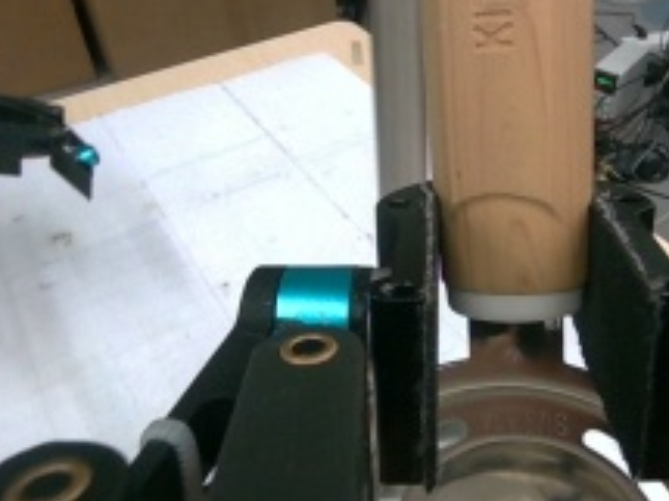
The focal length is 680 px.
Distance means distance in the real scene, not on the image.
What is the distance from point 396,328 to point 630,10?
265.9 centimetres

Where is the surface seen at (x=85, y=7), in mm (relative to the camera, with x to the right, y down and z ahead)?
(-700, -696, 2019)

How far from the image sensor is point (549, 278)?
103 mm

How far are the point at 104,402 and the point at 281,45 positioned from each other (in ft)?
1.76

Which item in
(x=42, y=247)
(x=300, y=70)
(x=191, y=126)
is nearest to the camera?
(x=42, y=247)

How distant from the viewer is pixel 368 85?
74.5 cm

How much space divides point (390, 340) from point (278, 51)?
2.666 ft

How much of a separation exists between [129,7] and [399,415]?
6.887 ft

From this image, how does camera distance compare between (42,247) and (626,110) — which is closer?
(42,247)

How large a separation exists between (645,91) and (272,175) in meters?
1.53

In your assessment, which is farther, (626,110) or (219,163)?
(626,110)

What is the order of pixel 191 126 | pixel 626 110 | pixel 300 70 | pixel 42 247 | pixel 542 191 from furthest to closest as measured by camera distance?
pixel 626 110 > pixel 300 70 > pixel 191 126 > pixel 42 247 > pixel 542 191

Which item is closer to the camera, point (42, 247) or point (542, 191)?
point (542, 191)

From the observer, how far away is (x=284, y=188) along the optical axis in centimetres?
61.7

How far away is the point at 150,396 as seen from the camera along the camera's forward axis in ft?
1.52

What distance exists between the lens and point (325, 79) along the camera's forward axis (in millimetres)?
757

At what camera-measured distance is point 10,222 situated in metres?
0.62

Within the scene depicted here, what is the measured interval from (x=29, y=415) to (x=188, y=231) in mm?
184

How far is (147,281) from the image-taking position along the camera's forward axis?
1.792 ft

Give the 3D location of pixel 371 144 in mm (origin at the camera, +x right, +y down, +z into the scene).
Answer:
(38, -103, 658)

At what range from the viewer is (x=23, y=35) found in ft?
6.44

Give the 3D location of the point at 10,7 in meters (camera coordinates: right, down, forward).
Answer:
(-0.850, -0.650, 1.912)

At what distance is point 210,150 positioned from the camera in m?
0.67
